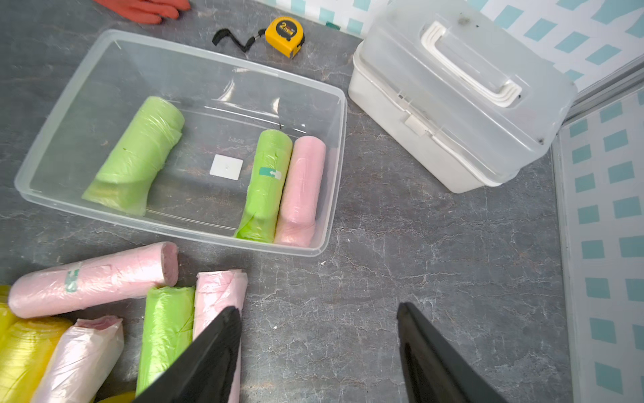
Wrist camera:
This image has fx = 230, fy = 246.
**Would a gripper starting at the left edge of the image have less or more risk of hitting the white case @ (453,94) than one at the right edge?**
less

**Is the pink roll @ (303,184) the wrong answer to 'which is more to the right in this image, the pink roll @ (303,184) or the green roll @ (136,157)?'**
no

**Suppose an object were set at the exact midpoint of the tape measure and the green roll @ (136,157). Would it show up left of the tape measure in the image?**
yes

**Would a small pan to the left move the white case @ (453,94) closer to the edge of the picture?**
yes

